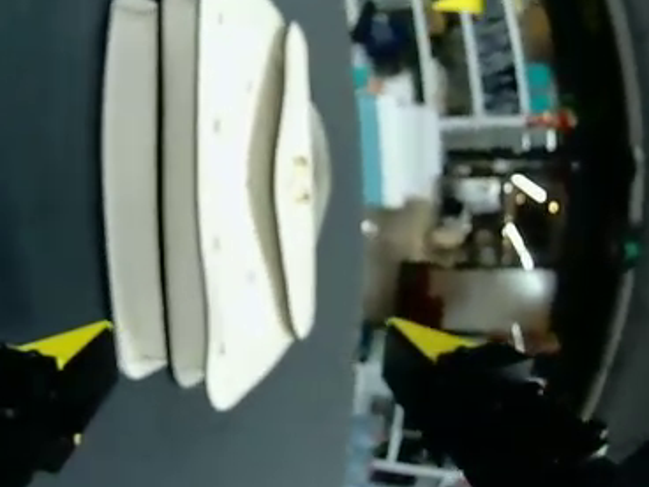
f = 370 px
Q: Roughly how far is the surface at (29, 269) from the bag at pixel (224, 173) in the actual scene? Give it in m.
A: 0.09 meters.
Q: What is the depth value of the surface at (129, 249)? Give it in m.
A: 0.15 meters.
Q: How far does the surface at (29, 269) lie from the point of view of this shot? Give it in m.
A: 0.11 meters.
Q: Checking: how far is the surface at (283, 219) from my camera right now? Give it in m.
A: 0.18 meters.
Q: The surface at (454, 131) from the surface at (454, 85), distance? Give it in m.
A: 0.35 meters.
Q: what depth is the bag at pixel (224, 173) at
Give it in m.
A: 0.14 meters.
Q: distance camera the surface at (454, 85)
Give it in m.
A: 2.54 meters.
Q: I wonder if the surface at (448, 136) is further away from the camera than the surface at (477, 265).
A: No.
